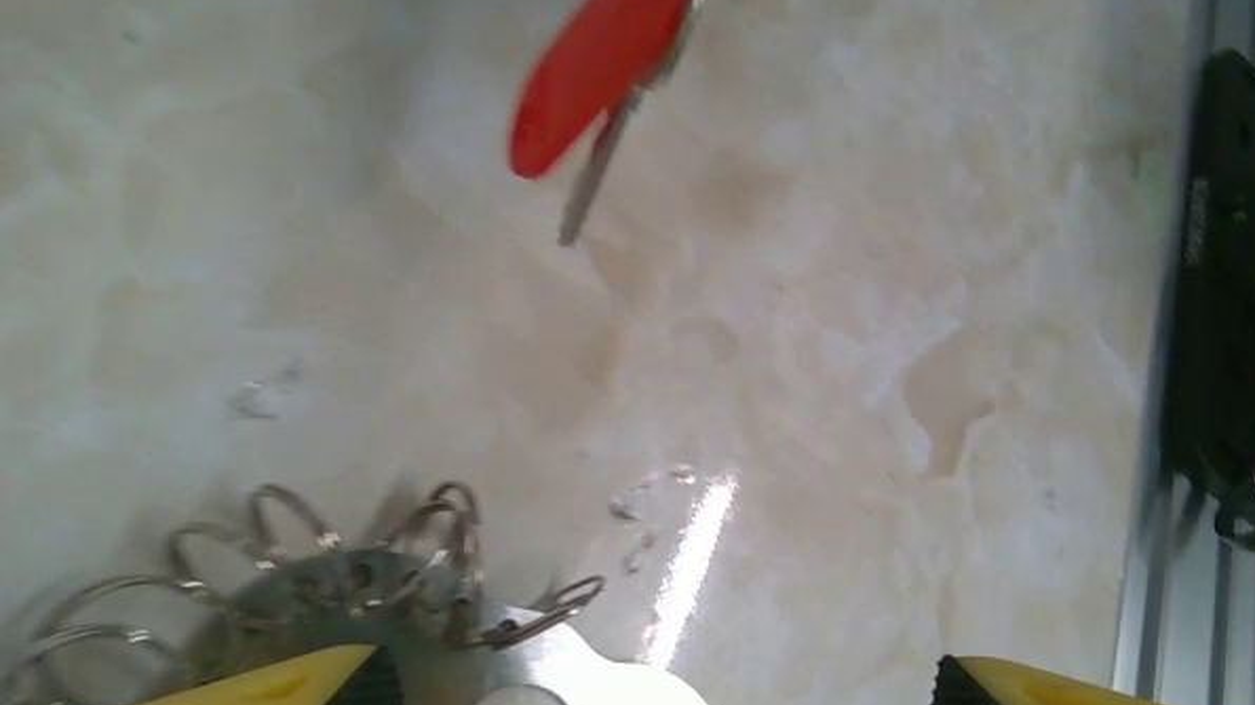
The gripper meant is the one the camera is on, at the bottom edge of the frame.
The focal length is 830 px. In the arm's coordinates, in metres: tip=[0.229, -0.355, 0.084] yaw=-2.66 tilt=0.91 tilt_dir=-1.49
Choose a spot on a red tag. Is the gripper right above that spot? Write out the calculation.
Red tag: pixel (621, 34)
Spot straight below the gripper: (499, 696)
Gap right in the image: about -0.012 m (measured parallel to the ground, though from here the point appears right of the landing spot)
Gap up in the image: about 0.082 m
Image right, in the arm's axes = (cos(yaw), sin(yaw)) = (cos(-2.66), sin(-2.66)) = (-0.886, -0.463)
Image up, in the arm's axes = (-sin(yaw), cos(yaw)) = (0.463, -0.886)
Move = gap right * image right + gap up * image up = -0.012 * (-0.886, -0.463) + 0.082 * (0.463, -0.886) = (0.049, -0.067) m
Target = tip + move = (0.229, -0.355) + (0.049, -0.067) = (0.278, -0.422) m
Length of the move = sqrt(0.049^2 + (-0.067)^2) = 0.083 m
Lined up (within 0.02 m)? 0.083 >= 0.02, so no
